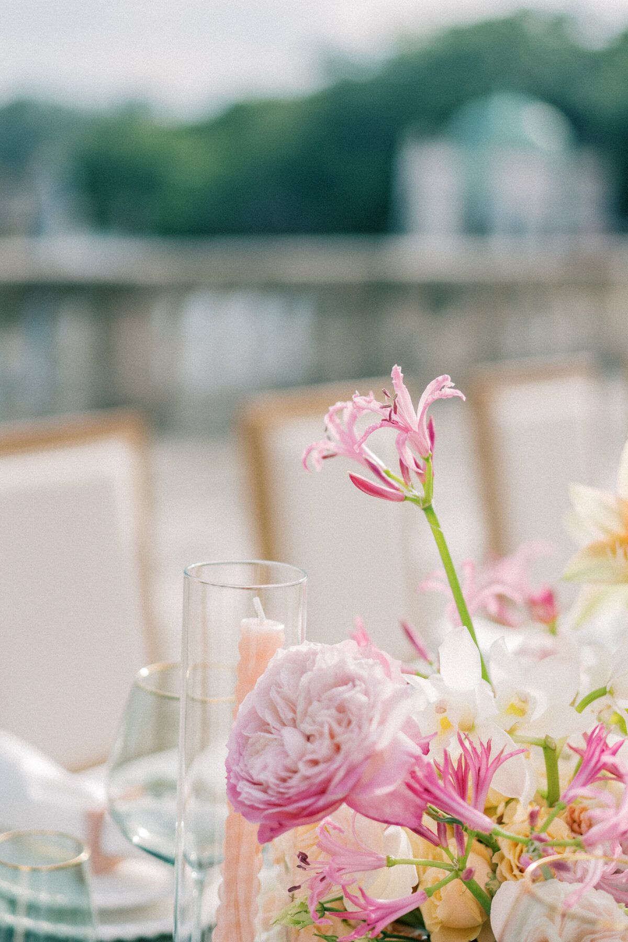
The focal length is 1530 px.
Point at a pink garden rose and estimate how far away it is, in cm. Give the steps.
Location: (323, 740)
Opposite edges: (227, 789), (412, 695)
Size in the image = sqrt((412 - 227)**2 + (789 - 695)**2) = 208 px
Real size ~ 8.8 cm
Depth = focal length * real size / size in the image = 1530 * 8.8 / 208 = 64.7 cm
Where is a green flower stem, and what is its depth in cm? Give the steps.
Location: (453, 578)
Opposite edges: (428, 504), (489, 681)
Size in the image = sqrt((489 - 428)**2 + (681 - 504)**2) = 187 px
Real size ~ 8.6 cm
Depth = focal length * real size / size in the image = 1530 * 8.6 / 187 = 70.4 cm
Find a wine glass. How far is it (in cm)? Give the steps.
Location: (147, 763)
Opposite edges: (143, 850), (153, 665)
Size in the image = sqrt((153 - 143)**2 + (850 - 665)**2) = 185 px
Real size ~ 10.4 cm
Depth = focal length * real size / size in the image = 1530 * 10.4 / 185 = 86.0 cm
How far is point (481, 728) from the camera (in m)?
0.685
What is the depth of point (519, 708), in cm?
69.5
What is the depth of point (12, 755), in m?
0.895
